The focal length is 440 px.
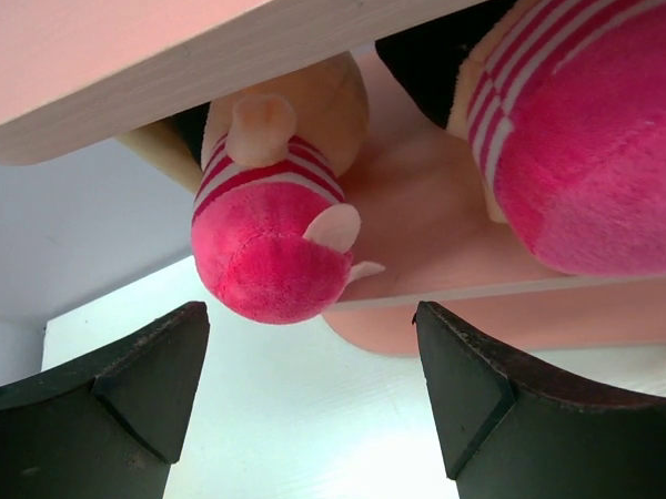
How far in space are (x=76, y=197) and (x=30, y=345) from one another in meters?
0.35

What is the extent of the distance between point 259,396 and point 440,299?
0.29m

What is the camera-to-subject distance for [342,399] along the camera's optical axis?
0.41m

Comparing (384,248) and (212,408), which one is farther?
(212,408)

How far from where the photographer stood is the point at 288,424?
42.3 cm

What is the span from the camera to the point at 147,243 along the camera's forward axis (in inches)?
21.47

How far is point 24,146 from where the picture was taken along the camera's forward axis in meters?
0.12

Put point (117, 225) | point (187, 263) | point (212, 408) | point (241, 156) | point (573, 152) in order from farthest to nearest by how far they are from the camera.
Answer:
point (187, 263) → point (117, 225) → point (212, 408) → point (241, 156) → point (573, 152)

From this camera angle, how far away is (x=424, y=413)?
0.37m

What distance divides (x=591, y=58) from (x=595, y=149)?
2.3 centimetres

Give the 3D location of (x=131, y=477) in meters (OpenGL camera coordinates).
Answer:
(-0.043, -0.049, -0.090)

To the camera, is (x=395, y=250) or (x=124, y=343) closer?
(x=124, y=343)

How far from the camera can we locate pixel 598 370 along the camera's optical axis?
33.2 cm

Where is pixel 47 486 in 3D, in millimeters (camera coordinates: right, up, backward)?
(-44, -37, -65)

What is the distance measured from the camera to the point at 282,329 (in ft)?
1.54

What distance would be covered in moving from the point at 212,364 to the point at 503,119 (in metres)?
0.44

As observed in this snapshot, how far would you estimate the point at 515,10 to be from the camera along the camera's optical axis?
0.14 meters

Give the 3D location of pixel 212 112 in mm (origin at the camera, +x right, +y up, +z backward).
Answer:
(-55, 62, -198)

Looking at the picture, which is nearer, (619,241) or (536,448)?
(536,448)

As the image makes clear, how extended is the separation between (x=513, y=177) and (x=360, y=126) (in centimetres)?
10.9

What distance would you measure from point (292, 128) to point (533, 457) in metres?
0.15

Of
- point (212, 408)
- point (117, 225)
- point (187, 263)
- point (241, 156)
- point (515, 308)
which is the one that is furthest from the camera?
point (187, 263)

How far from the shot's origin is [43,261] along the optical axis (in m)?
0.53
